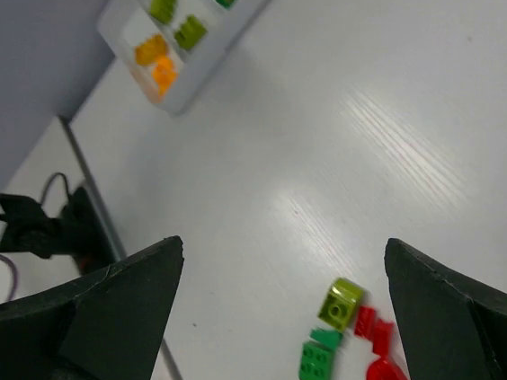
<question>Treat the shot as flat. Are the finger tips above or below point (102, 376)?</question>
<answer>above</answer>
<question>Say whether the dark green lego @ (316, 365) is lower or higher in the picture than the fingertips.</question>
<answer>lower</answer>
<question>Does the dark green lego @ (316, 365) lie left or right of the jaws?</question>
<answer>right</answer>
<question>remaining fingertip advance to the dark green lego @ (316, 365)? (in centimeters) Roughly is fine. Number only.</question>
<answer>3</answer>
